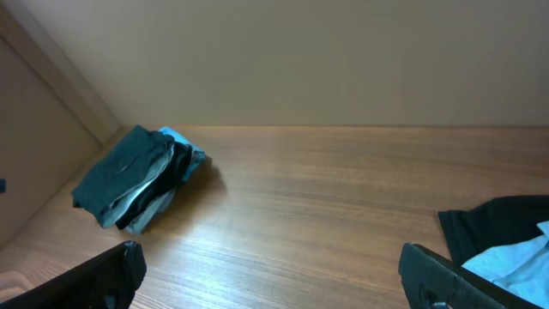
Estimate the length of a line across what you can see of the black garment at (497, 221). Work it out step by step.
Real size ~ 7.6 cm
Opposite edges: (492, 199), (503, 244)
Size in pixels = sqrt((503 - 492)**2 + (244 - 199)**2) = 46 px
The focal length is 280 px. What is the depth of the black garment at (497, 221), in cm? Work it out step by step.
Depth = focal length * real size / size in pixels = 280 * 7.6 / 46 = 46.3 cm
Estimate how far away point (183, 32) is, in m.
0.647
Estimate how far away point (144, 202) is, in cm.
60.3
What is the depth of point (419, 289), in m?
0.084
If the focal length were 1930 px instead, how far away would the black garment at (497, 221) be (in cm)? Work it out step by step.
Depth = focal length * real size / size in pixels = 1930 * 7.6 / 46 = 318.9 cm
